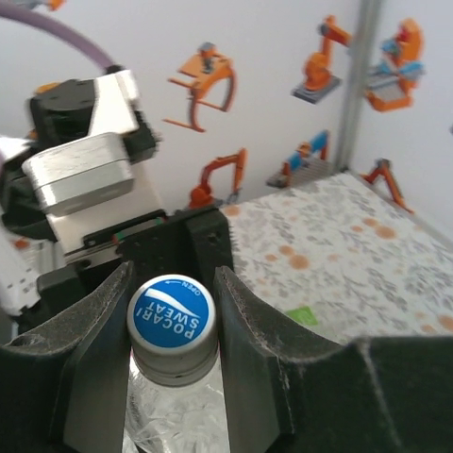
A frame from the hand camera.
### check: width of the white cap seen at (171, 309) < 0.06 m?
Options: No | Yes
Yes

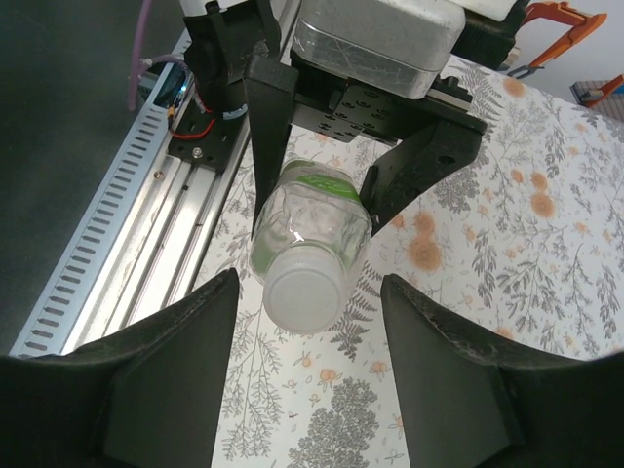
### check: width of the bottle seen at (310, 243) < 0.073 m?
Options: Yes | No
Yes

